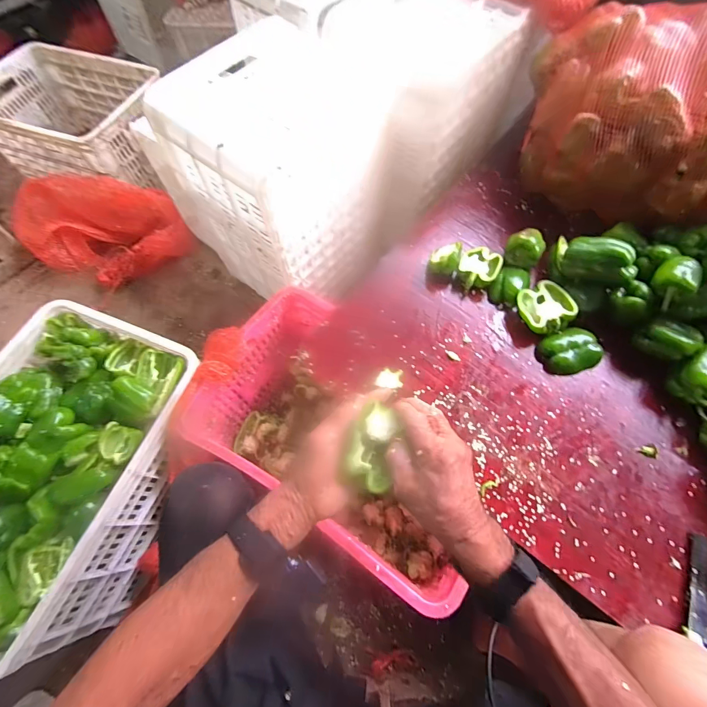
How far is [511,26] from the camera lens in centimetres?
66.8

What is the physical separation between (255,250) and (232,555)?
1.955 ft

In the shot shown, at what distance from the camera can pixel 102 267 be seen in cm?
105.8

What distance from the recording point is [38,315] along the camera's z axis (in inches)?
27.07

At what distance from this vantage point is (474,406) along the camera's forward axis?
59.8cm

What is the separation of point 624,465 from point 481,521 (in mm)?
372

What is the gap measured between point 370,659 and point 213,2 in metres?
1.819

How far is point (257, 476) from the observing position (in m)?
0.580

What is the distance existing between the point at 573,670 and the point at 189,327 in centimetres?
103.3

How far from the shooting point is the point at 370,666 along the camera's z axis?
67.1cm

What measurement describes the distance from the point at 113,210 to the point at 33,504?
0.888 metres

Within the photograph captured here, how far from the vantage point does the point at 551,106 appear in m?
0.669

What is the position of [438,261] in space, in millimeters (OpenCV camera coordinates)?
(159, -173, 670)

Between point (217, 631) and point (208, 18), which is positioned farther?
point (208, 18)

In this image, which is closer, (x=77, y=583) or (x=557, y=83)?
(x=77, y=583)

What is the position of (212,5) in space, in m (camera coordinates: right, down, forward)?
(-0.449, -1.108, 1.139)

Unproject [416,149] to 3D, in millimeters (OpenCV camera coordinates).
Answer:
(129, -419, 733)

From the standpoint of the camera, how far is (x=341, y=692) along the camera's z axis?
433 millimetres

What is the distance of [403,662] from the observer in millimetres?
673

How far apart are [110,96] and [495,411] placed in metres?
1.552

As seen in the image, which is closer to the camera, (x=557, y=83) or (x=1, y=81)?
(x=557, y=83)

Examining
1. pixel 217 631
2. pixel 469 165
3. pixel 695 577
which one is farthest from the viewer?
pixel 469 165

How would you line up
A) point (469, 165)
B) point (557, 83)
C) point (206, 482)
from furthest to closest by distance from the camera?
point (469, 165)
point (557, 83)
point (206, 482)
